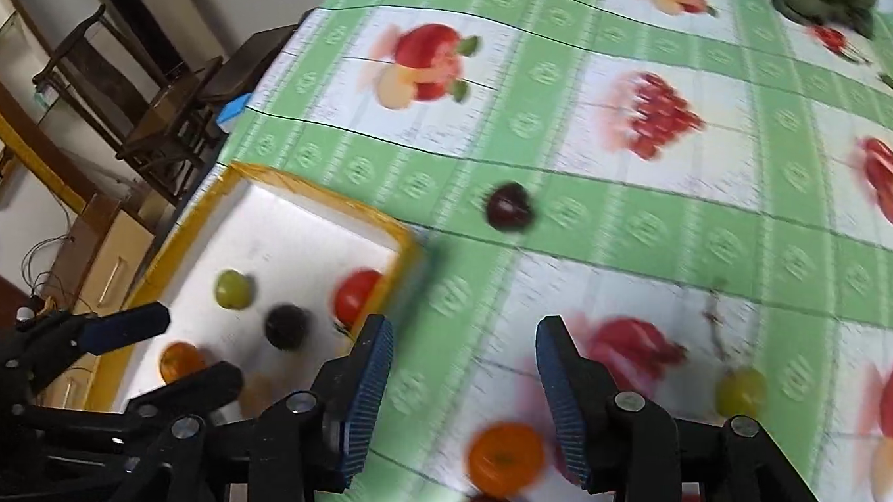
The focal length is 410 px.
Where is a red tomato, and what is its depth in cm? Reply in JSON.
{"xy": [353, 292], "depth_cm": 20.8}
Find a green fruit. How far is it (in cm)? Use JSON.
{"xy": [740, 389], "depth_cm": 14.0}
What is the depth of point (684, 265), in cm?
19.9
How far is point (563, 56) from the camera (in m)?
0.312
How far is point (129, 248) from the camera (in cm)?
126.5
